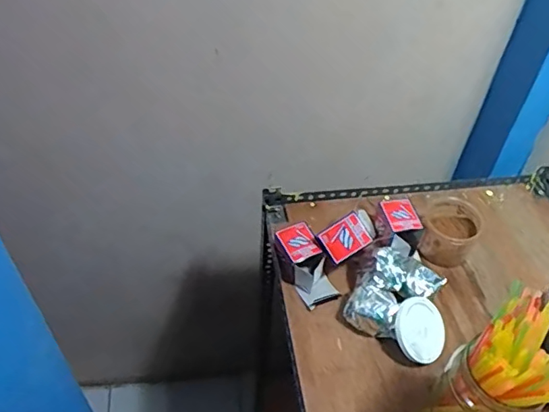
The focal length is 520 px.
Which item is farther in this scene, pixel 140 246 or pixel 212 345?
pixel 212 345

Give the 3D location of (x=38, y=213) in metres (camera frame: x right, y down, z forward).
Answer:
(-0.537, 0.018, 1.176)

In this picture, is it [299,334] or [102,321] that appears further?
[102,321]

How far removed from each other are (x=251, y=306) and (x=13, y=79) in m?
0.832

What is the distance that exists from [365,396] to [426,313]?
14.1cm

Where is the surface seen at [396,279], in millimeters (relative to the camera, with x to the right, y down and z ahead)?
(168, 101, 712)

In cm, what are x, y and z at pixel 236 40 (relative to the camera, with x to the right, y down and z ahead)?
(-6.6, -28.6, 89.5)

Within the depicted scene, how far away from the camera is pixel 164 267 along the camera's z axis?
4.303 feet

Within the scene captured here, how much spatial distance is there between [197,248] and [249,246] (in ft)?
0.422

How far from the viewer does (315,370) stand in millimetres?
683

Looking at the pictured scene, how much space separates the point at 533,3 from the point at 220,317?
1.059 meters

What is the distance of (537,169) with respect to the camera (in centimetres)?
92.9

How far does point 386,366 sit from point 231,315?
2.636 feet

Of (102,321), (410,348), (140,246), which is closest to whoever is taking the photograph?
(410,348)

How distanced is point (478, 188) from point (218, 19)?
53.6 cm

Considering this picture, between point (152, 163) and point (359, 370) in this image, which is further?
point (152, 163)

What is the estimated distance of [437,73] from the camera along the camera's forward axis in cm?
96.5

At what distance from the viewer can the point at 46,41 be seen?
80.4cm

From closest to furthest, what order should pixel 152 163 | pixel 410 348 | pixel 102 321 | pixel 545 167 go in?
pixel 410 348
pixel 545 167
pixel 152 163
pixel 102 321

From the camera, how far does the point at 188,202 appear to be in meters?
1.167

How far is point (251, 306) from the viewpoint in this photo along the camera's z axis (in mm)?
1429

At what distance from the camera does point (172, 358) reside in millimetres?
1560

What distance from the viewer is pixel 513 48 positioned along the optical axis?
0.898m
